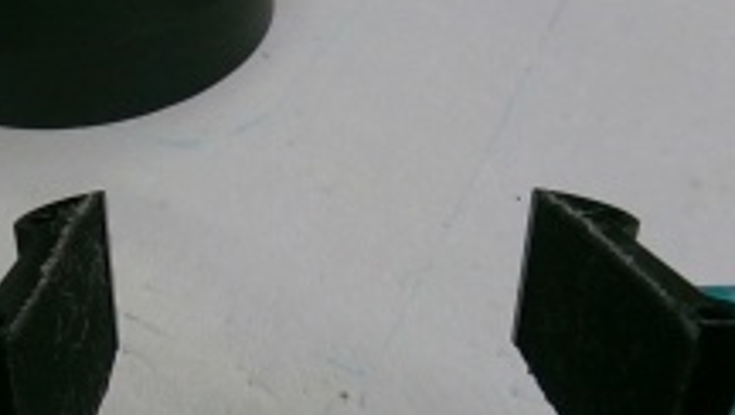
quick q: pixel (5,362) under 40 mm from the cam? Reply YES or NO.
NO

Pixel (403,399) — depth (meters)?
approx. 0.179 m

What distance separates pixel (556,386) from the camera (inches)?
approx. 4.1 in

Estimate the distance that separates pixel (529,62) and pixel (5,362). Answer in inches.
approx. 9.7 in

